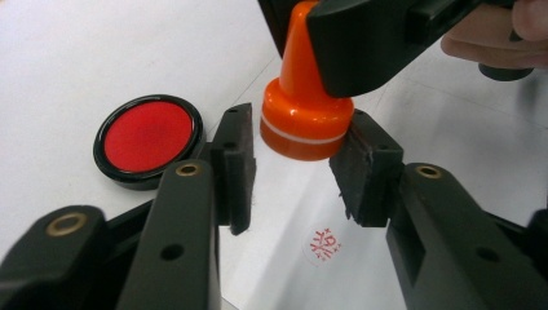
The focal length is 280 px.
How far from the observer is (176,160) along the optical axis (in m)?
0.167

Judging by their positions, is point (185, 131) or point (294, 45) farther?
point (185, 131)

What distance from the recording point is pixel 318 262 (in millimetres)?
146

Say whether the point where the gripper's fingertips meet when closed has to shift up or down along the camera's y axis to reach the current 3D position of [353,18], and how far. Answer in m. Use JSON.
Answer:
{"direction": "up", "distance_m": 0.022}

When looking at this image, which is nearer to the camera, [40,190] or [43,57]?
[40,190]

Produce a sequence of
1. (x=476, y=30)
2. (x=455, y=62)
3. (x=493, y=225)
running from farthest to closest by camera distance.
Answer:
(x=455, y=62)
(x=476, y=30)
(x=493, y=225)

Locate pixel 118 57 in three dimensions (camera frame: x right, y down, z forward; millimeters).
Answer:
(-134, -84, 240)

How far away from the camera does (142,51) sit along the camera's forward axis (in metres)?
0.244

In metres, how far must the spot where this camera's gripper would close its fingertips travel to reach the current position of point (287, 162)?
0.072

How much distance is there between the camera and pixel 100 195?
17.0 centimetres

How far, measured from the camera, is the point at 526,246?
0.061m

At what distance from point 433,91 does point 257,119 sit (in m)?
0.134

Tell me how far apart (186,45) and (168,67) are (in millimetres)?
30

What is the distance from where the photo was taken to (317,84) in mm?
74

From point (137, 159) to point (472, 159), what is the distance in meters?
0.209

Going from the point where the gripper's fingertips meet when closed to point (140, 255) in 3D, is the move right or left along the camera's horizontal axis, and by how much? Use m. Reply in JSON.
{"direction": "left", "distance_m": 0.028}

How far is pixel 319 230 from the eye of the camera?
155 millimetres

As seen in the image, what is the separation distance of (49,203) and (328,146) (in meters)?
0.176

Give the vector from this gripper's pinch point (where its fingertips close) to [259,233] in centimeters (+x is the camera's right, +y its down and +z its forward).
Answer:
(-1.3, 4.8, 4.7)

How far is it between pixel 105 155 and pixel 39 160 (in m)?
0.055

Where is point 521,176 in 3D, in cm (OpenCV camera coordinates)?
(15.1, 1.3, 17.0)

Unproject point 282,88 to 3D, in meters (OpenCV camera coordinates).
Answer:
(0.002, -0.020, 0.083)

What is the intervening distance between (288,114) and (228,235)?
97 mm

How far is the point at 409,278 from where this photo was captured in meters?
0.067

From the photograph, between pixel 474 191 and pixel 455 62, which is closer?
pixel 474 191

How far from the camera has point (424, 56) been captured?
0.233m

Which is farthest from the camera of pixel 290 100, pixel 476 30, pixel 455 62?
pixel 455 62
